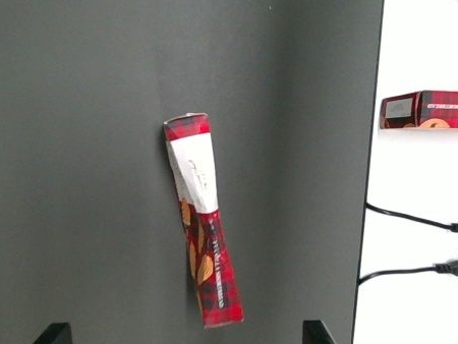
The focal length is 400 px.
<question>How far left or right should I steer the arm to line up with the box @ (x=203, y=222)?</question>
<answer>right: 0.3 cm</answer>
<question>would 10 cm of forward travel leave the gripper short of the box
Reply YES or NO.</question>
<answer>YES</answer>
